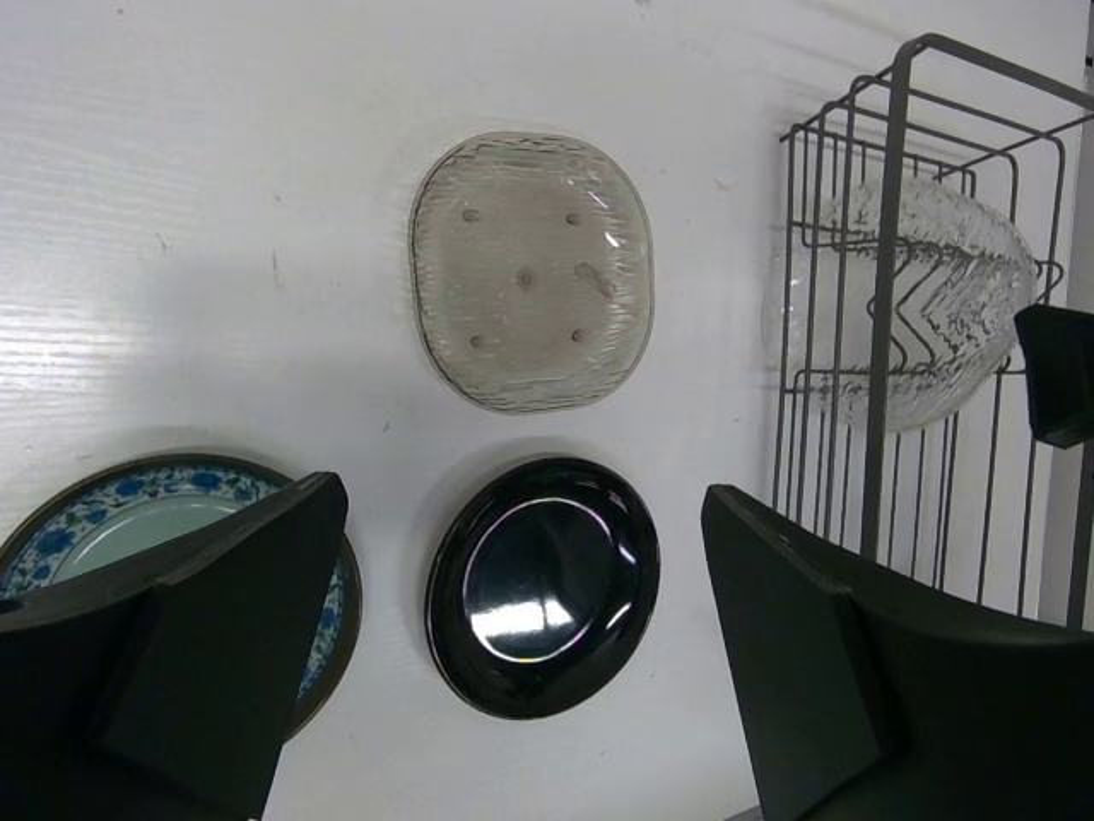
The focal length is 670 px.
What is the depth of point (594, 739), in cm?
42.1
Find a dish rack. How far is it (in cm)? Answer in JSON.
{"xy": [944, 503], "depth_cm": 58.0}
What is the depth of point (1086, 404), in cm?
28.6
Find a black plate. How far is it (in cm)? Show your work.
Position in the image: (544, 577)
Endpoints: (482, 708), (602, 468)
Span in the image = √((602 - 482)² + (708 - 468)²) = 268 px
Actual span ≈ 14.7 cm
Depth = focal length · actual span / span in the image = 670 · 14.7 / 268 = 36.8 cm
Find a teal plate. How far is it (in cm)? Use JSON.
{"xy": [134, 505], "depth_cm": 28.2}
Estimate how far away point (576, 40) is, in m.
0.369
